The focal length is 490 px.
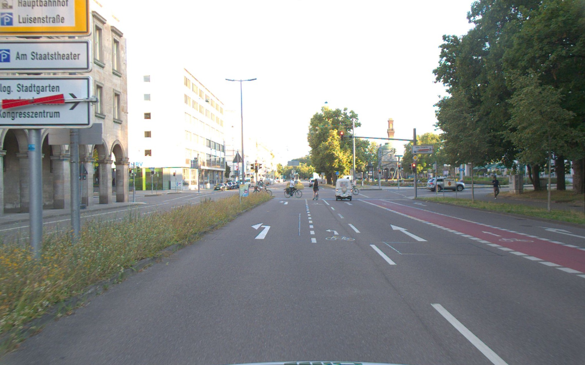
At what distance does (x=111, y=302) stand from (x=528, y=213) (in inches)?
800

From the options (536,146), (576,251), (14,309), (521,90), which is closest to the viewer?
(14,309)

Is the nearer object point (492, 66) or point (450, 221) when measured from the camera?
point (450, 221)

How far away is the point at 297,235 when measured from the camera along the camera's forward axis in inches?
550

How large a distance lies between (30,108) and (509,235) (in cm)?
1260

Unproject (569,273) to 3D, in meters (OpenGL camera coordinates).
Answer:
(4.71, -1.55, -8.50)

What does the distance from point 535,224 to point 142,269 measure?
49.2 ft

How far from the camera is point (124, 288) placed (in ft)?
23.3

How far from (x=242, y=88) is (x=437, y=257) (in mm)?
28465

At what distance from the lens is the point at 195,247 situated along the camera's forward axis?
11394mm

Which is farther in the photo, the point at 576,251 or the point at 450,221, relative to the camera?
the point at 450,221

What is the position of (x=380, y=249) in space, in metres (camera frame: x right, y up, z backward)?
(1.89, -1.52, -11.26)

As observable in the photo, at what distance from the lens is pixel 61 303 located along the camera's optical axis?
18.5 feet

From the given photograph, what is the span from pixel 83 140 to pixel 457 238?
9.70 metres

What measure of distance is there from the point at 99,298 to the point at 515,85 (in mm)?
22478

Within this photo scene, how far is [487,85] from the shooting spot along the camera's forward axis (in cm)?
3323

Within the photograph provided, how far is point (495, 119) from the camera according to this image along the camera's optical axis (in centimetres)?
3134

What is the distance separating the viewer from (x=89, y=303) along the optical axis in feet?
20.4

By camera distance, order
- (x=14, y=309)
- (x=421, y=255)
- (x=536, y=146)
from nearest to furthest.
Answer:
(x=14, y=309) → (x=421, y=255) → (x=536, y=146)

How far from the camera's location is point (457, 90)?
121ft

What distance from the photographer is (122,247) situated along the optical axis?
850 centimetres

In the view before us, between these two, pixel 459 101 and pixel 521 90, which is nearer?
pixel 521 90

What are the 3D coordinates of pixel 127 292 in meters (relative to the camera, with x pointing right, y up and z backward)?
(-2.36, -1.50, -6.84)
